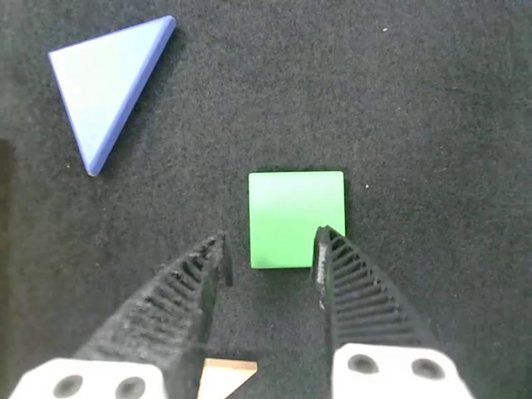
estimated width of the green square: 3.6 centimeters
distance camera to the green square: 14.0 centimeters
